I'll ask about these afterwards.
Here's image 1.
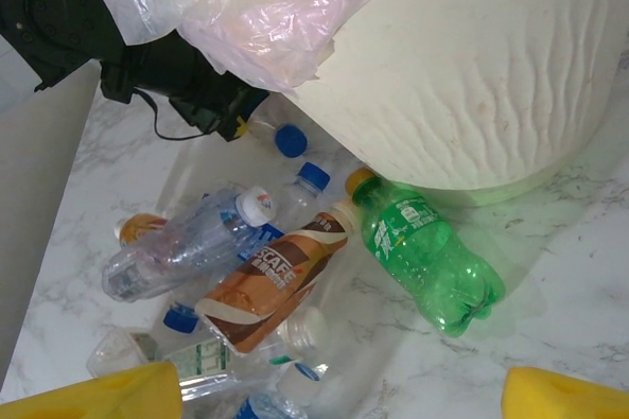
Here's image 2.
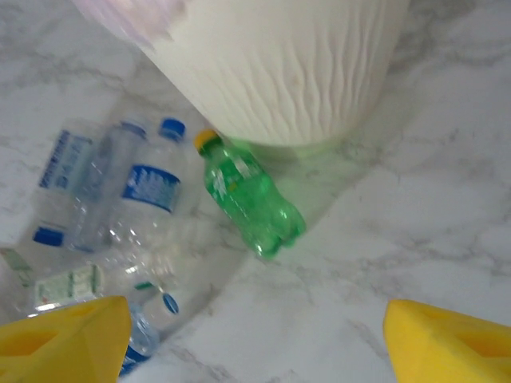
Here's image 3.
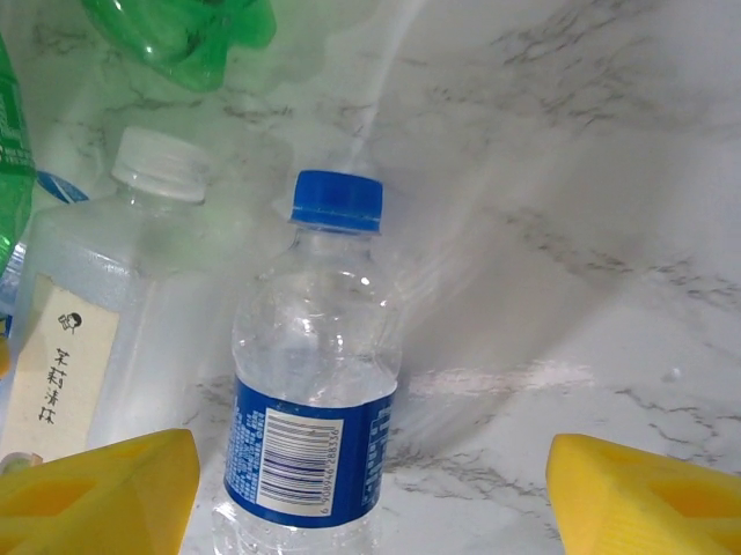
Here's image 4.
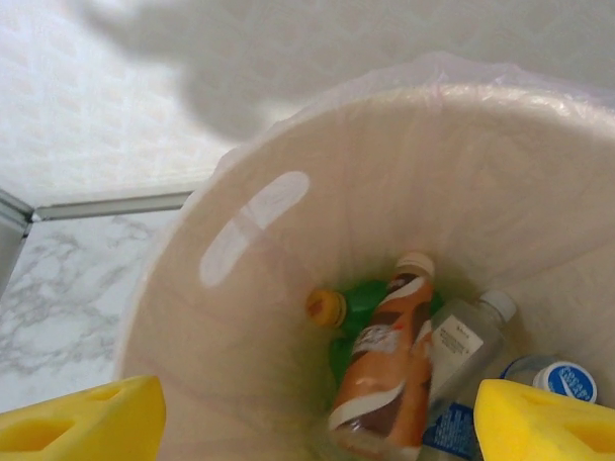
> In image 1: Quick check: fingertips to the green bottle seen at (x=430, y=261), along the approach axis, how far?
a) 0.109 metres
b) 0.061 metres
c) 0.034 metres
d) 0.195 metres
d
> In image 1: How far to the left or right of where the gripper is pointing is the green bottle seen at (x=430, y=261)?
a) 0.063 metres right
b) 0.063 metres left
a
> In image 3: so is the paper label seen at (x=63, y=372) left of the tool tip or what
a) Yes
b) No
a
